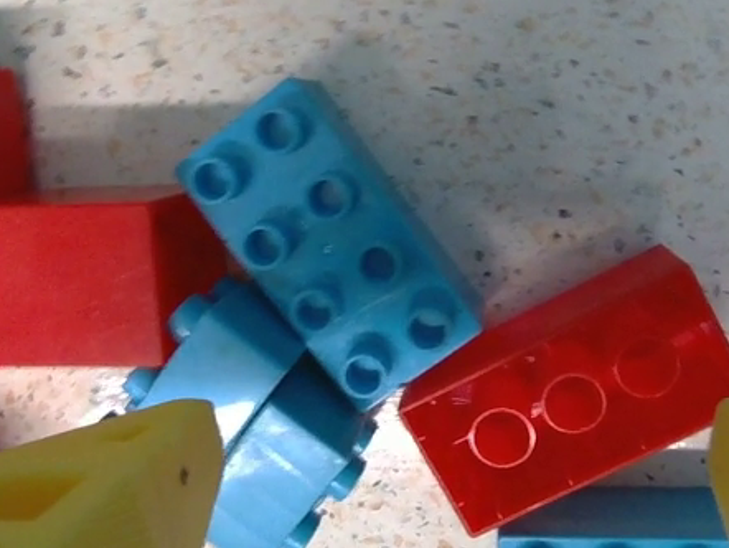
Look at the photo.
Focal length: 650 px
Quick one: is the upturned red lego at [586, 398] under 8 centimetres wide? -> yep
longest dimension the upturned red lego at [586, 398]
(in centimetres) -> 6.3
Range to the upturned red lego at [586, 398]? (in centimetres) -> 12.7
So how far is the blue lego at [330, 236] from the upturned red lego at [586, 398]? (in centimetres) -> 6.0
